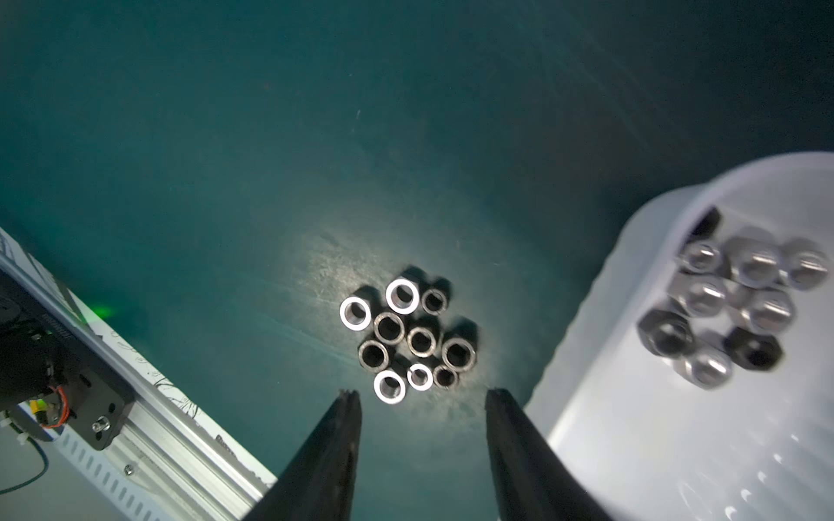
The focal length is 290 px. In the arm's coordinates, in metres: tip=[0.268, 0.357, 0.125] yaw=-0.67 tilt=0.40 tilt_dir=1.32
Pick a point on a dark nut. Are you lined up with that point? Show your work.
Dark nut: pixel (754, 351)
Where the gripper would land: (444, 315)
Offset right in the image ≈ 0.180 m
Offset up in the image ≈ -0.009 m
Image right, in the arm's axes = (cos(yaw), sin(yaw)) = (cos(-0.67), sin(-0.67)) = (0.784, -0.621)
Image up, in the arm's axes = (-sin(yaw), cos(yaw)) = (0.621, 0.784)
Move = offset right * image right + offset up * image up = 0.180 * (0.784, -0.621) + (-0.009) * (0.621, 0.784) = (0.136, -0.119) m
Goal = tip + move = (0.268, 0.357) + (0.136, -0.119) = (0.404, 0.238) m
Distance to move = sqrt(0.136^2 + (-0.119)^2) = 0.181 m
Lined up (within 0.02 m)? 0.181 >= 0.02, so no
